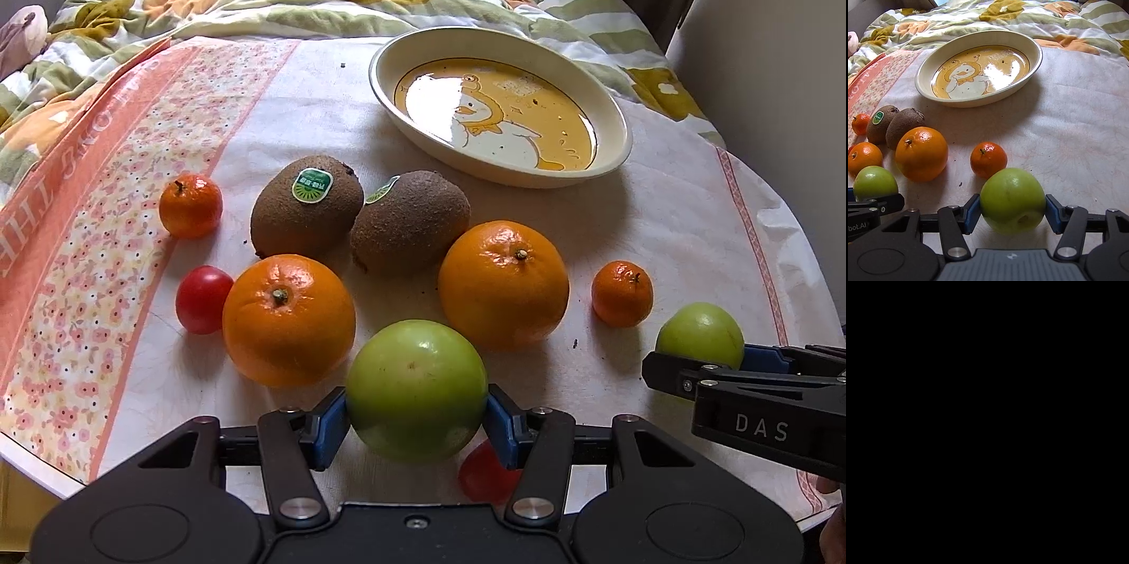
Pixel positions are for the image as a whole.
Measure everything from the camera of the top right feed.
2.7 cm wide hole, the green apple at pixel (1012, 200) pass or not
No.
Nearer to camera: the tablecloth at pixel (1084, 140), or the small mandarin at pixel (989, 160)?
The small mandarin.
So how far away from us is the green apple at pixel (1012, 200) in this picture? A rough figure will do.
11 cm.
